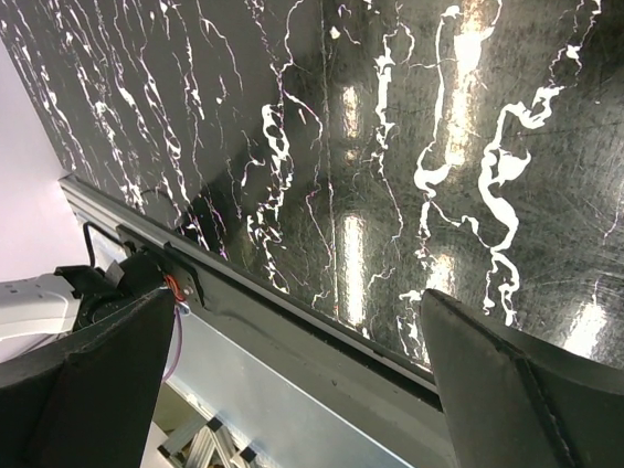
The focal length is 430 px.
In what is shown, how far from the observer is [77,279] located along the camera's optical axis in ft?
1.762

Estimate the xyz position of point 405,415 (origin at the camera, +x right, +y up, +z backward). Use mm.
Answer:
(91, -175, -416)

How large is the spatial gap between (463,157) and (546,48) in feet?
0.221

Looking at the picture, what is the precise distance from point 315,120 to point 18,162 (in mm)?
657

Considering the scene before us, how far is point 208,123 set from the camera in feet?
1.259

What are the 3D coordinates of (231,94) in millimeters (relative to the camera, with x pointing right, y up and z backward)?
(-64, 111, -343)

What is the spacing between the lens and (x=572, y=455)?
0.068 metres

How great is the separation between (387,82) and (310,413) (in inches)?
17.80

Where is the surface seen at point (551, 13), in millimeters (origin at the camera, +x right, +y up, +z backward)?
(100, 92, -182)

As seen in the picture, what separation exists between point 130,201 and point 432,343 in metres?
0.556

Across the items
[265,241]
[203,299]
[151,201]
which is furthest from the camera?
[203,299]

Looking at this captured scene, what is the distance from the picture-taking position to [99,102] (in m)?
0.505

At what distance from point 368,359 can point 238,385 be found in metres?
0.361

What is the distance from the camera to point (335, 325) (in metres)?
0.420

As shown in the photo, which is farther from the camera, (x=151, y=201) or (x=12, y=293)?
(x=151, y=201)

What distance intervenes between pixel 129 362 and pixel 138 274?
52.8 centimetres

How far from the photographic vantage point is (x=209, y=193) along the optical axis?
0.448 metres

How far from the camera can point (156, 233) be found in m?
0.605

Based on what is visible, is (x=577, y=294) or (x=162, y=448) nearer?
(x=577, y=294)

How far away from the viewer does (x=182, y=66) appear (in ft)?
1.199

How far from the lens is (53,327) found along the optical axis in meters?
0.490

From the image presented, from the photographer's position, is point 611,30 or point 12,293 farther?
point 12,293

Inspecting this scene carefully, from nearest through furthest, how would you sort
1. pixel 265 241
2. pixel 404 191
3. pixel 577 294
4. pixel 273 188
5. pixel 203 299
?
pixel 577 294 → pixel 404 191 → pixel 273 188 → pixel 265 241 → pixel 203 299
